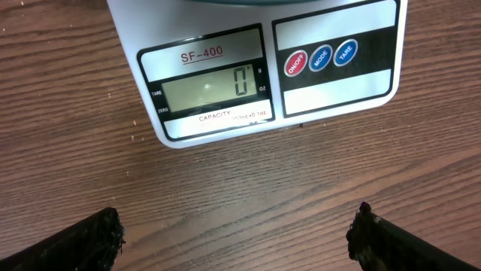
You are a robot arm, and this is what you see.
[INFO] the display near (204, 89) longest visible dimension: 0.052 m
